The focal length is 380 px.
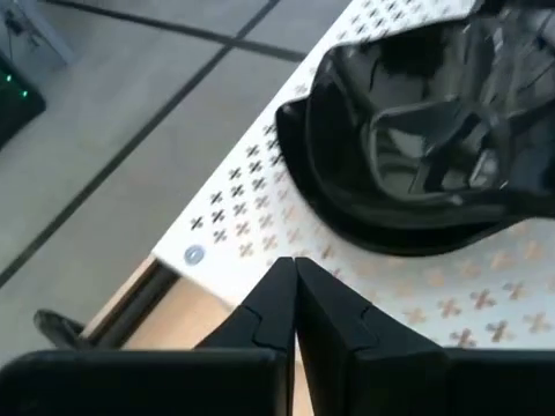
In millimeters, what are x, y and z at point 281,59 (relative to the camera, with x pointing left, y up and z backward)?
(-18, 725, -1834)

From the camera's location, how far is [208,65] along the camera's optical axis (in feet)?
6.494

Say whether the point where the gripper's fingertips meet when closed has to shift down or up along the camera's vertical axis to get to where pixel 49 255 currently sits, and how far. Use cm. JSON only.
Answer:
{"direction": "down", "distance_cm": 18.4}

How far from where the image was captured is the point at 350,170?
0.458 ft

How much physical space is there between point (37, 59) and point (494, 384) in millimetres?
3197

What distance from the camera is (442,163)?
13.5 cm

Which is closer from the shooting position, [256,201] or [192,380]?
[192,380]

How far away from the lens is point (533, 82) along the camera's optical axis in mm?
128

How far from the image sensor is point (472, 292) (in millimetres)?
130

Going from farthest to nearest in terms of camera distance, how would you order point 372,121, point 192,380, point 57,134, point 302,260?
point 57,134 → point 372,121 → point 302,260 → point 192,380

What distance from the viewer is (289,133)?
6.34 inches

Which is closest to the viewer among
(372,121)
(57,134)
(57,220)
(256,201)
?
(372,121)

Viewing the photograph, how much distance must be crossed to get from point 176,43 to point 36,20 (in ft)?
3.100

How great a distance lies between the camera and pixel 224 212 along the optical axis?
179mm

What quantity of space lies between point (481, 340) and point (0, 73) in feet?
8.438

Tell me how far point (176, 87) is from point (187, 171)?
2.027 ft

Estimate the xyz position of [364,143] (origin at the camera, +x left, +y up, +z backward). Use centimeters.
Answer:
(-3.3, 2.5, -14.6)

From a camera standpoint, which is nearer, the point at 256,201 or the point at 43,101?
the point at 256,201

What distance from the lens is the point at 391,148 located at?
0.471 feet

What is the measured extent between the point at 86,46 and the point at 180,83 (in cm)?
105.7

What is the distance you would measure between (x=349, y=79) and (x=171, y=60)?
219.2 cm

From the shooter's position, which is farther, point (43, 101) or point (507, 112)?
point (43, 101)

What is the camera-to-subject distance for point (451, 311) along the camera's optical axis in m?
0.129

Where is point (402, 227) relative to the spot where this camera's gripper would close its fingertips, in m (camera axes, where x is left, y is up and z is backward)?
(-0.036, 0.014, -0.015)

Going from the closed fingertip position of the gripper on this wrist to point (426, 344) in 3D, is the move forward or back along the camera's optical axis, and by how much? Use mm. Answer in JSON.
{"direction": "back", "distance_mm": 49}

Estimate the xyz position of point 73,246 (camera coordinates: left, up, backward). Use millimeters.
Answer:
(864, -163, -1539)

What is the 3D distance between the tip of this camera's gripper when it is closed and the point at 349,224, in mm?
33
